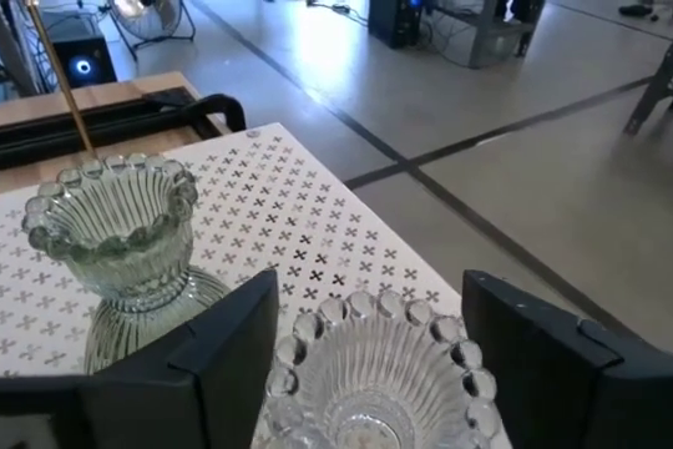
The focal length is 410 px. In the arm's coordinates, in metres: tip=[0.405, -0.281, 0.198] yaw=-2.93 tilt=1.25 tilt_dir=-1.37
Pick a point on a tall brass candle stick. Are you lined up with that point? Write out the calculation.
Tall brass candle stick: pixel (56, 62)
Where the gripper would land if lowered vertically: (365, 409)
Error right in the picture ≈ -0.243 m
Error up in the picture ≈ 0.264 m
Picture right, in the arm's axes = (cos(yaw), sin(yaw)) = (cos(-2.93), sin(-2.93)) = (-0.978, -0.210)
Picture up, in the arm's axes = (-sin(yaw), cos(yaw)) = (0.210, -0.978)
Move = error right × picture right + error up × picture up = -0.243 × (-0.978, -0.210) + 0.264 × (0.210, -0.978) = (0.293, -0.207) m
New position = tip + move = (0.405, -0.281) + (0.293, -0.207) = (0.698, -0.488) m
Length of the move = √(0.293² + (-0.207)²) = 0.359 m
Lined up (within 0.02 m)? 0.359 ≥ 0.02, so no
